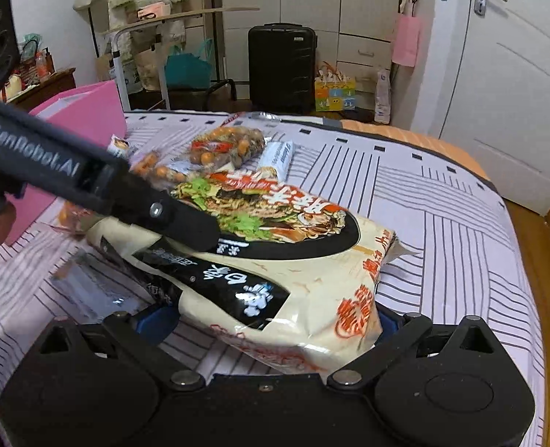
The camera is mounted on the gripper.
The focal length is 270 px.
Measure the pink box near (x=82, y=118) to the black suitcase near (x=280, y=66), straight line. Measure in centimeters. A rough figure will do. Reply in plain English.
Close to 128 cm.
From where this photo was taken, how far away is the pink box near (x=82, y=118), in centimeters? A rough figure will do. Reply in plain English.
The depth is 30 cm.
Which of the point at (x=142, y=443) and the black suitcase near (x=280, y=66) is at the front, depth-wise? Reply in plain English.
It's the point at (x=142, y=443).
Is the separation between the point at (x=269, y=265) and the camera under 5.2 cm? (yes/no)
No
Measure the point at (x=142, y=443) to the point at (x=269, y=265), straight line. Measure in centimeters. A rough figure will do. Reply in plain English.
Just about 8 cm.
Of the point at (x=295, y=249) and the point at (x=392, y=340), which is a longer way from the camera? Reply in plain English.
The point at (x=295, y=249), it's more distant.
